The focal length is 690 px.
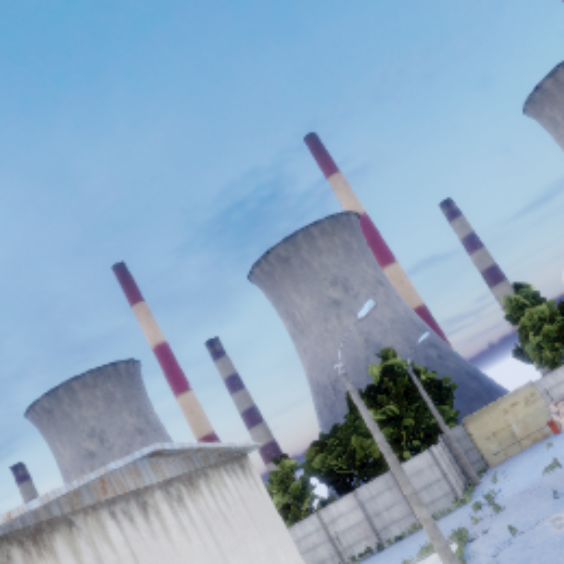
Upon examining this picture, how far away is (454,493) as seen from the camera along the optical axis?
1631 inches

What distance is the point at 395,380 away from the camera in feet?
167

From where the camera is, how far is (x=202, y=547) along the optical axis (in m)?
21.0

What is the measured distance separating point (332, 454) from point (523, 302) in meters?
28.4

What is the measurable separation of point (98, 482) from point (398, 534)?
28.7 metres

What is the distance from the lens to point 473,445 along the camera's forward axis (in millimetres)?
49553

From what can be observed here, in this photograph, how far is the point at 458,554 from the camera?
27975 mm

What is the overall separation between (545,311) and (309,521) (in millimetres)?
27097

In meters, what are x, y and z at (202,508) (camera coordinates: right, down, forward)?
(-2.49, 7.34, 22.40)

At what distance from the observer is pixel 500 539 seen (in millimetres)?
27667

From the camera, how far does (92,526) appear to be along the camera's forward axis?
55.9 feet

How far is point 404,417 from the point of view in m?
46.2

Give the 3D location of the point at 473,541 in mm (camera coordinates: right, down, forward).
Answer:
(8498, 11410, 29922)

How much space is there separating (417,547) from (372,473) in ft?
37.1

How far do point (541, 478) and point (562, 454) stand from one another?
3.98 metres

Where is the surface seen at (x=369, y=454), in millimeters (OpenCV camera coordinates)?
(6236, 12051, 47826)

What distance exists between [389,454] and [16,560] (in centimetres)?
1396

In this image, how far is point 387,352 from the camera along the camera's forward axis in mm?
56580
